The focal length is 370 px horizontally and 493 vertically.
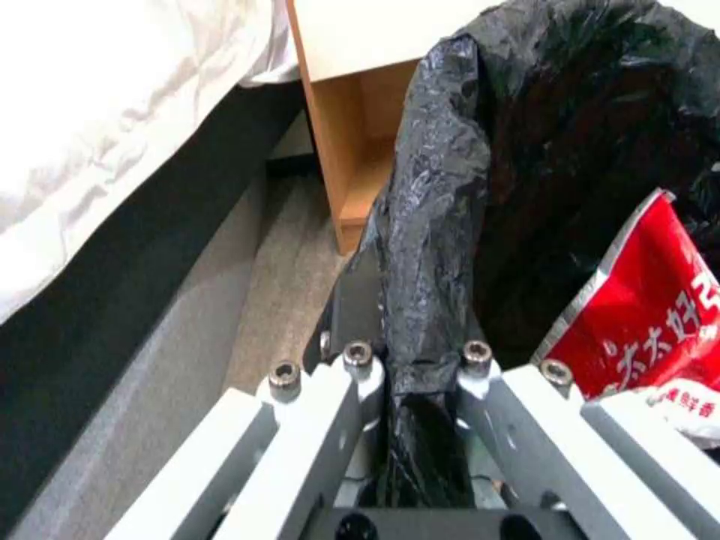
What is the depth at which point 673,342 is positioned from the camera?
0.616 feet

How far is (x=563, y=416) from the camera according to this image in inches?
2.80

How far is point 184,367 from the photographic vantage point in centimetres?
48.8

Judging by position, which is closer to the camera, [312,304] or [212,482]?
[212,482]

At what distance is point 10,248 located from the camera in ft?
0.803

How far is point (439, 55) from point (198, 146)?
429mm

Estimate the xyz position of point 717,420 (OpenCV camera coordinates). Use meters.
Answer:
(0.164, 0.052, 0.166)

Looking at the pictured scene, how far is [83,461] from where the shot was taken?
0.335 meters

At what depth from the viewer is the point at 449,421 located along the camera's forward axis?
0.088 meters

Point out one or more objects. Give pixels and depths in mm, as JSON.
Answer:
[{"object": "red-white carton", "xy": [661, 301], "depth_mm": 194}]

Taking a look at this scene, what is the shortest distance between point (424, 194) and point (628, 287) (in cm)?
17.4

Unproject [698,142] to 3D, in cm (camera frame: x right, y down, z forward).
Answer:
(16.1, -4.6, 17.2)

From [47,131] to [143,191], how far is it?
0.131 m

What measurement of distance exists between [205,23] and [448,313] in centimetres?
42.1

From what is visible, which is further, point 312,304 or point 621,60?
point 312,304

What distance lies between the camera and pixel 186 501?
0.204ft

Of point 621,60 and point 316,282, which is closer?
point 621,60

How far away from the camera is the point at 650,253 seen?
0.196 meters
